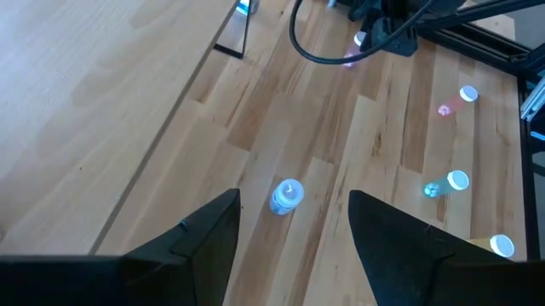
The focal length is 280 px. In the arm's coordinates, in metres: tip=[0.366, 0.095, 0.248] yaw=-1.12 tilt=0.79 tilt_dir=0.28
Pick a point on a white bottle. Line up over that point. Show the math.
White bottle: pixel (288, 194)
Going straight down, the gripper lands at: (248, 255)
Offset right in the image ≈ 0.039 m
Offset up in the image ≈ 0.064 m
Image right, in the arm's axes = (cos(yaw), sin(yaw)) = (cos(-1.12), sin(-1.12)) = (0.436, -0.900)
Image up, in the arm's axes = (-sin(yaw), cos(yaw)) = (0.900, 0.436)
Move = offset right × image right + offset up × image up = 0.039 × (0.436, -0.900) + 0.064 × (0.900, 0.436) = (0.075, -0.007) m
New position = tip + move = (0.366, 0.095) + (0.075, -0.007) = (0.441, 0.088) m
Distance to move = √(0.075² + (-0.007)²) = 0.075 m
Lined up before the move (within 0.02 m)? 0.075 ≥ 0.02, so no
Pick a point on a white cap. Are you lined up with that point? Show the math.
White cap: pixel (458, 179)
Going straight down, the gripper lands at: (248, 255)
Offset right in the image ≈ 0.277 m
Offset up in the image ≈ 0.096 m
Image right, in the arm's axes = (cos(yaw), sin(yaw)) = (cos(-1.12), sin(-1.12)) = (0.436, -0.900)
Image up, in the arm's axes = (-sin(yaw), cos(yaw)) = (0.900, 0.436)
Move = offset right × image right + offset up × image up = 0.277 × (0.436, -0.900) + 0.096 × (0.900, 0.436) = (0.207, -0.207) m
New position = tip + move = (0.366, 0.095) + (0.207, -0.207) = (0.573, -0.112) m
Distance to move = √(0.207² + (-0.207)²) = 0.293 m
Lined up (within 0.02 m)? 0.293 ≥ 0.02, so no
